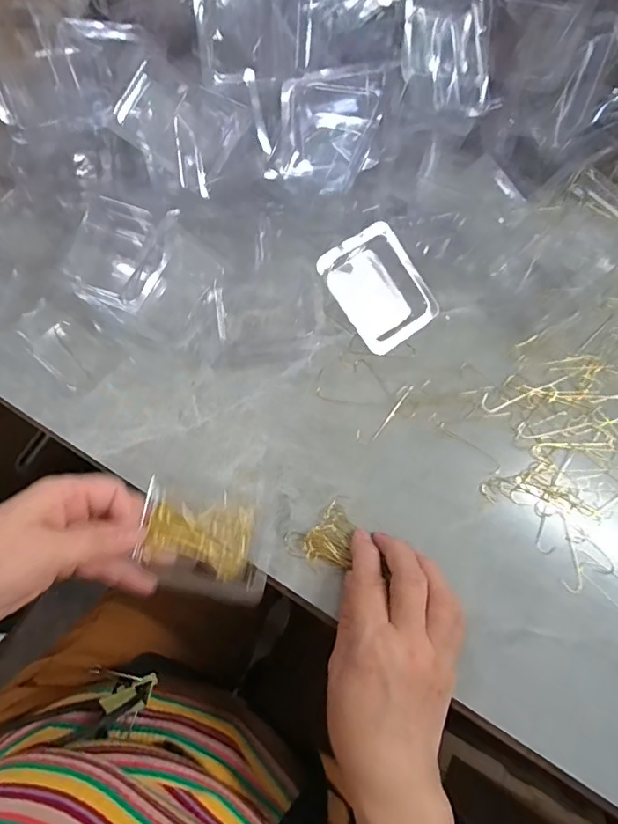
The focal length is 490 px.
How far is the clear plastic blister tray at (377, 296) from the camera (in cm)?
41.5
